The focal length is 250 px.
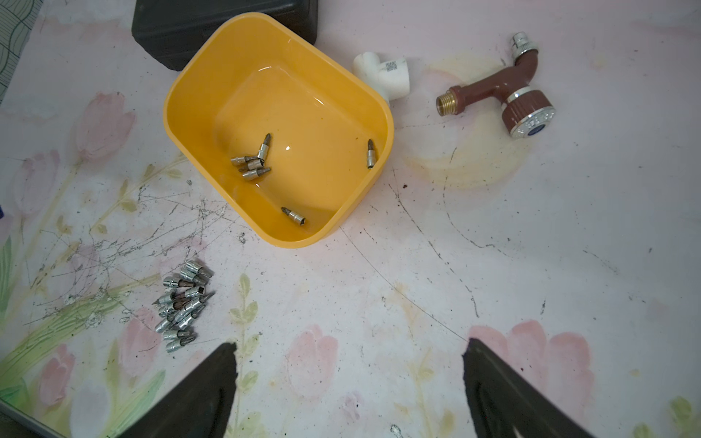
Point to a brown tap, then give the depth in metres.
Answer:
[504,95], 0.248 metres

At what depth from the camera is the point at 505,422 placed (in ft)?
0.25

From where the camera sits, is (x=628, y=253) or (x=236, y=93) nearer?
(x=628, y=253)

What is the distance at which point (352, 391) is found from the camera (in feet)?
0.81

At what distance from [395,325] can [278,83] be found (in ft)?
1.01

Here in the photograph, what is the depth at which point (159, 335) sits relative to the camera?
29.8 centimetres

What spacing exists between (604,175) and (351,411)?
328mm

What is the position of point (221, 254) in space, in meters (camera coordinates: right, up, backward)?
(-0.155, -0.046, -0.301)

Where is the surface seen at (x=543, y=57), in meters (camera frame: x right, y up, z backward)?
(0.216, 0.160, -0.268)

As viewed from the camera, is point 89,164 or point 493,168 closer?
point 493,168

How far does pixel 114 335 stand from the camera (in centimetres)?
30.9

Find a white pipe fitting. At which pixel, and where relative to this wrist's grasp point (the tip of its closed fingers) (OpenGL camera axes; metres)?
(382, 76), offset (0.037, 0.187, -0.165)

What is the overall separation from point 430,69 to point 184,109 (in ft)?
0.96

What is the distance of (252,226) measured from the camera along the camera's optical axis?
0.738ft

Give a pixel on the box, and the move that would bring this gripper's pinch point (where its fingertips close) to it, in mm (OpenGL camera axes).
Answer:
[303,113], offset (-56, 168, -214)

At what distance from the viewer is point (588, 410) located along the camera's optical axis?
210 mm

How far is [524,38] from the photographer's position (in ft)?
0.85

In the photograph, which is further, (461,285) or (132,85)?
(132,85)

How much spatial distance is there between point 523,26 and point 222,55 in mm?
350

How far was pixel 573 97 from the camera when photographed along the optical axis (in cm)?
25.5
